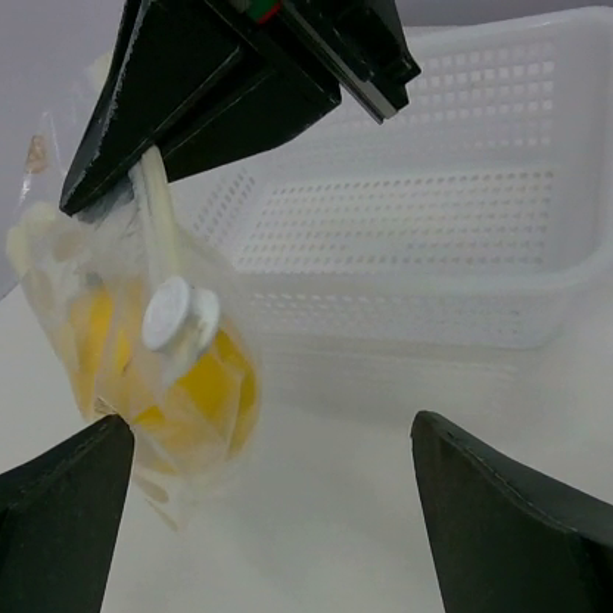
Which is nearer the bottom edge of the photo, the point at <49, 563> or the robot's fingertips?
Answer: the point at <49, 563>
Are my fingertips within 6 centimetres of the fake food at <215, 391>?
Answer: yes
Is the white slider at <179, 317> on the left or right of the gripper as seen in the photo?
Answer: left
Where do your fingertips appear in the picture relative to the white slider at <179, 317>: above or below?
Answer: below
